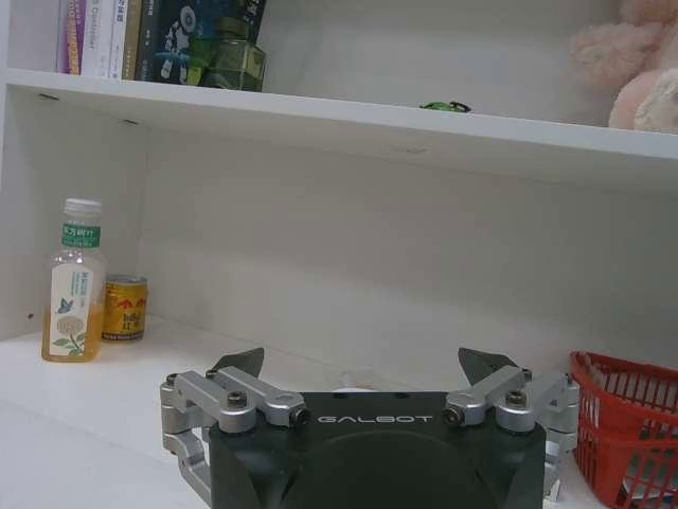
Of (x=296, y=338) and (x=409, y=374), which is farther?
(x=296, y=338)

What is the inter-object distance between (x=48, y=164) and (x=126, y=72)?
6.94 inches

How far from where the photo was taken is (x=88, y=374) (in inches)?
19.72

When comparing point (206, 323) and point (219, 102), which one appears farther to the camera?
point (206, 323)

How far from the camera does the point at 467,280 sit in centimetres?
58.8

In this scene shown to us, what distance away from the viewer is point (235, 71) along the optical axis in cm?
52.7

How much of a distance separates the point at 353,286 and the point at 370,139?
252 millimetres

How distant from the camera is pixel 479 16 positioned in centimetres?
55.6

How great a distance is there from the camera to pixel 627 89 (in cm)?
36.9

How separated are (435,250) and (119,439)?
1.452 ft

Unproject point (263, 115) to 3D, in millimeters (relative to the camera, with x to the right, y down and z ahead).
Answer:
(-77, -146, 419)

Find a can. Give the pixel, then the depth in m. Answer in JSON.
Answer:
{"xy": [125, 309], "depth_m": 0.590}

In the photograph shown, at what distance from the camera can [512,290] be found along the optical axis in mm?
572

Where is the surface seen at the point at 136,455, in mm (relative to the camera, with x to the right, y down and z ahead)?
(-177, 171, 361)

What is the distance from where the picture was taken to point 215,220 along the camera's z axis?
2.288ft

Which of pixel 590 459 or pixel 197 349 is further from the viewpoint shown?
pixel 197 349

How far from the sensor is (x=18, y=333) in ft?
1.862

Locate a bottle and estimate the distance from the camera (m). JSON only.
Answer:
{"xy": [74, 281], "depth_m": 0.503}

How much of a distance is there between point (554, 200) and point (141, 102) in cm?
52.2
